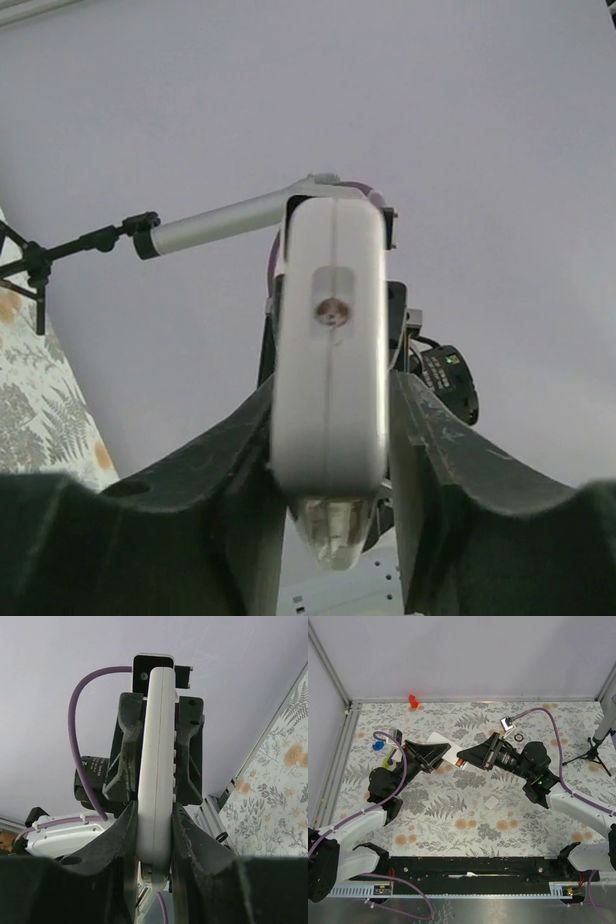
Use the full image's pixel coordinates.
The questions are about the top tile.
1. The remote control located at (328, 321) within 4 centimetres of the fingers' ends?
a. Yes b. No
b. No
